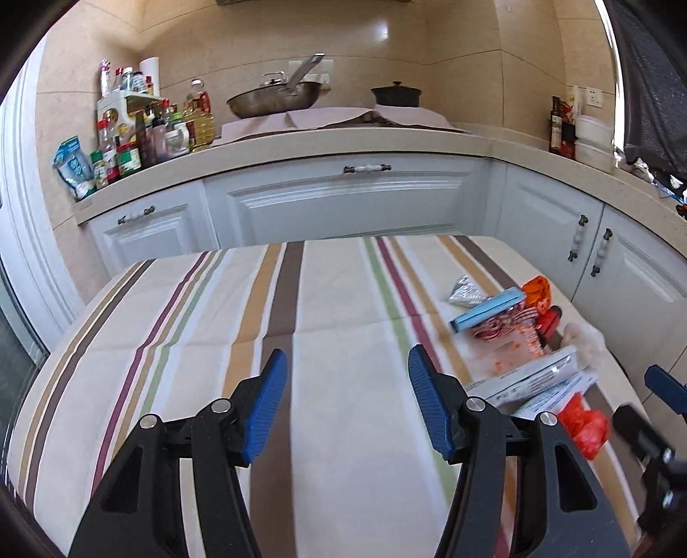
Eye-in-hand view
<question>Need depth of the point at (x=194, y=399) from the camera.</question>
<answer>It's about 7.2 in away.</answer>
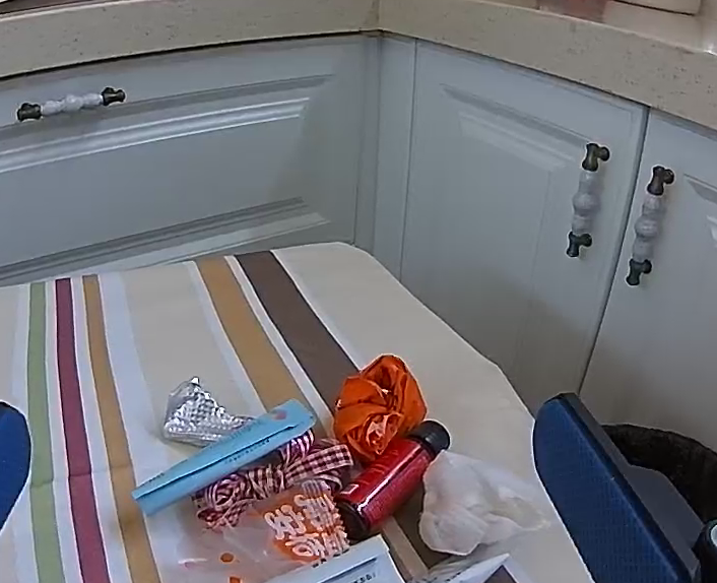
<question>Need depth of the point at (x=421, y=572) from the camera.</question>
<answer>It's about 9.8 in away.</answer>
